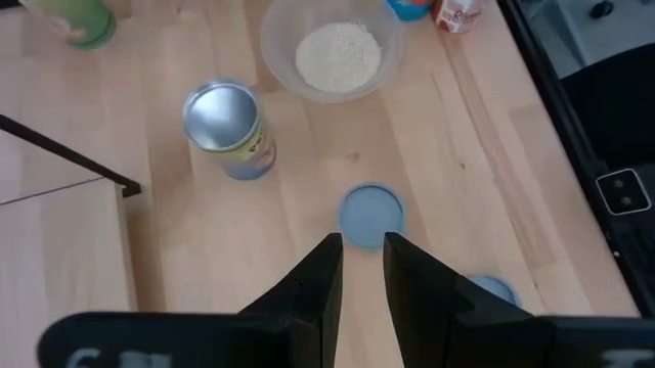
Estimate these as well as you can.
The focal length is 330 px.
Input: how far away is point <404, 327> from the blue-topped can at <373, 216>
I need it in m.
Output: 0.227
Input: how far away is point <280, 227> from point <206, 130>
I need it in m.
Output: 0.128
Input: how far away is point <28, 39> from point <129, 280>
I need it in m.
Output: 0.357
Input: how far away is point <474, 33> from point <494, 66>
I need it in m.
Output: 0.054
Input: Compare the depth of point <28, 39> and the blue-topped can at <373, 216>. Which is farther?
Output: point <28, 39>
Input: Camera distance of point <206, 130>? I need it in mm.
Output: 287
